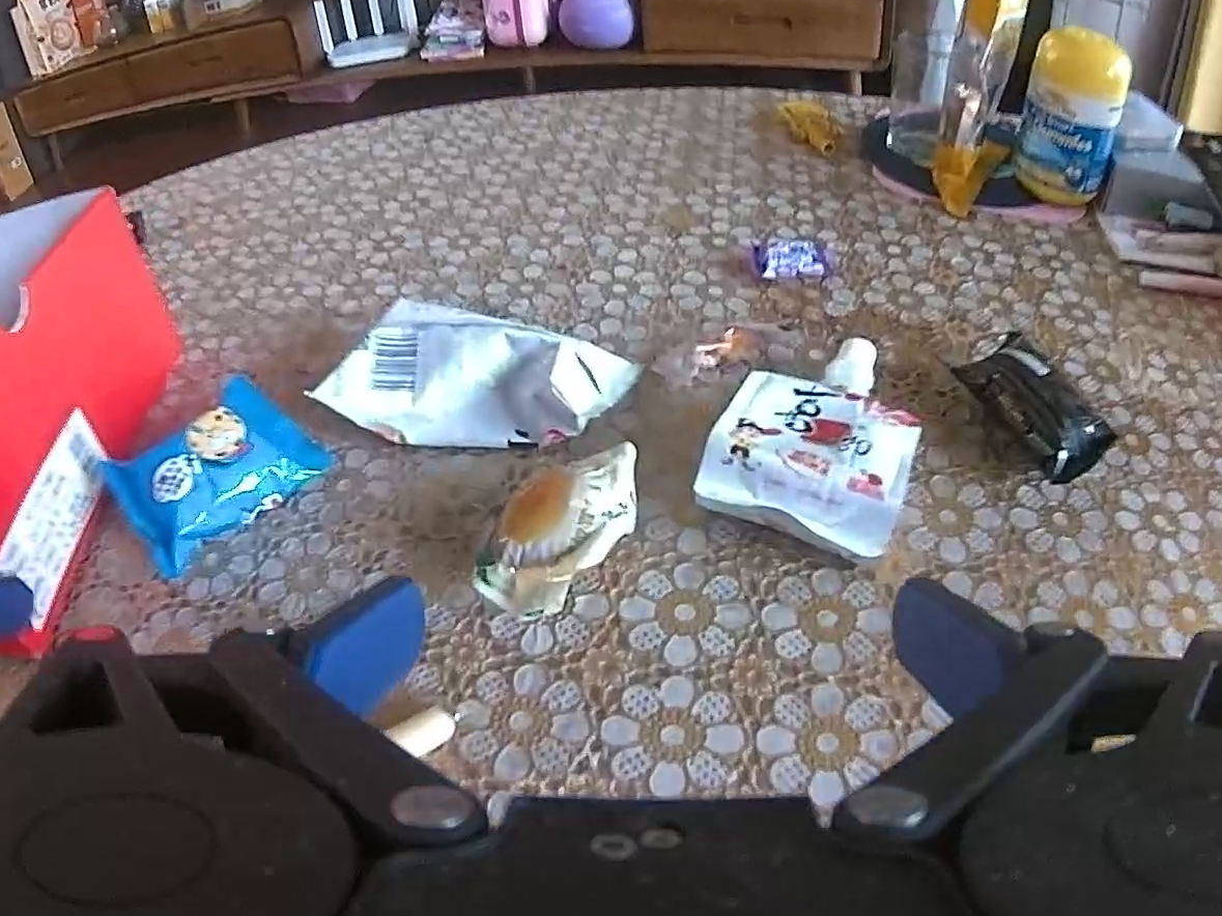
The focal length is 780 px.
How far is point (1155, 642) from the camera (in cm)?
23.2
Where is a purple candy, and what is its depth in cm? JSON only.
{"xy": [792, 259], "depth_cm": 38.9}
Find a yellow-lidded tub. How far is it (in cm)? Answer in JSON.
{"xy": [1070, 119], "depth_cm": 39.2}
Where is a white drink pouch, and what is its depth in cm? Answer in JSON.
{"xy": [811, 466], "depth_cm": 25.5}
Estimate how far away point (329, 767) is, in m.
0.06
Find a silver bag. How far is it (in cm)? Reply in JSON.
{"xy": [474, 378], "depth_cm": 30.6}
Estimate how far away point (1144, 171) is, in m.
0.41
